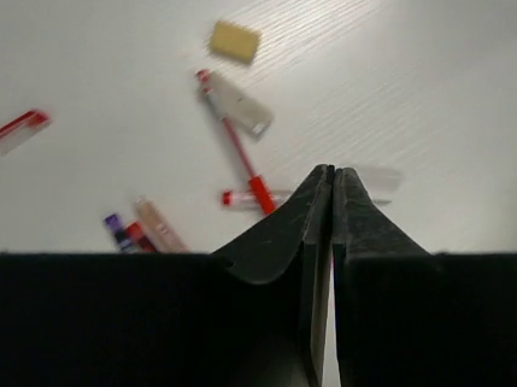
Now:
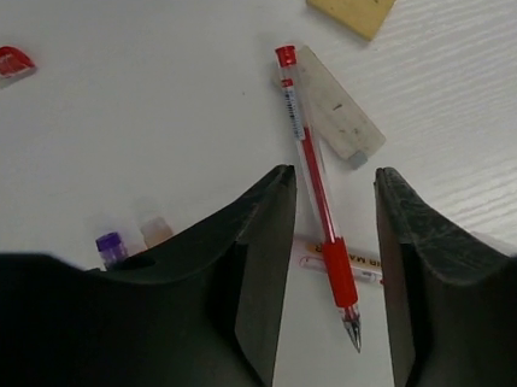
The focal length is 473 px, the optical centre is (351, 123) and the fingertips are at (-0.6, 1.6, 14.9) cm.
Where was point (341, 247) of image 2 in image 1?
[260, 181]
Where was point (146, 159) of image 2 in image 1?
[128, 161]
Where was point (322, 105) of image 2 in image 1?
[230, 100]
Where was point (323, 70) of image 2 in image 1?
[227, 82]
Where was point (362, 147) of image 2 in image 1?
[260, 120]
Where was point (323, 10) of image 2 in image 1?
[220, 49]
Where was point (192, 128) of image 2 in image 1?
[153, 135]
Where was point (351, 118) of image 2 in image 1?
[249, 105]
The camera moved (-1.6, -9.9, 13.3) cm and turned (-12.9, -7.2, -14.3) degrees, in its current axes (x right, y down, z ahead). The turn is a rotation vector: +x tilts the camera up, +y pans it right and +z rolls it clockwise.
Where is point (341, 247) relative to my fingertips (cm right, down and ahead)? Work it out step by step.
Same point in image 1: (260, 181)
Lens distortion: small
Without the rotation = (260, 181) rotated by (12.9, 7.2, 14.3) degrees = (322, 58)
Disparity in y = 58 - 247 = -189 px
Pixels from centre = 58 - 123 = -65 px
Depth = (focal length * move down - pixels from centre * move ahead) / disparity = (473 * (-9.9) - (-65) * 13.3) / (-189) = (-4682.7 - (-864.5)) / (-189) = -3818.2 / (-189) = 20.2 cm
Right of the camera = (x - centre x) * depth / focal length = (341 - 351) * 20.2 / 473 = -0.4 cm
Down from the camera = (y - centre y) * depth / focal length = (247 - 123) * 20.2 / 473 = 5.3 cm
From the fingertips = (right, down, depth) - fingertips = (-0.4, 5.3, 20.2) - (-0.6, 1.6, 14.9) = (0.2, 3.7, 5.3) cm
Between the fingers? no
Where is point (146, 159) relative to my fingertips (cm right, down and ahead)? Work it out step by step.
Same point in image 1: (128, 161)
Lens distortion: small
Without the rotation = (128, 161) rotated by (12.9, 7.2, 14.3) degrees = (204, 8)
Disparity in y = 8 - 159 = -151 px
Pixels from centre = 8 - 123 = -115 px
Depth = (focal length * move down - pixels from centre * move ahead) / disparity = (473 * (-9.9) - (-115) * 13.3) / (-151) = (-4682.7 - (-1529.5)) / (-151) = -3153.2 / (-151) = 20.9 cm
Right of the camera = (x - centre x) * depth / focal length = (146 - 351) * 20.9 / 473 = -9.1 cm
Down from the camera = (y - centre y) * depth / focal length = (159 - 123) * 20.9 / 473 = 1.6 cm
From the fingertips = (right, down, depth) - fingertips = (-9.1, 1.6, 20.9) - (-0.6, 1.6, 14.9) = (-8.5, 0.0, 6.0) cm
Between the fingers? no
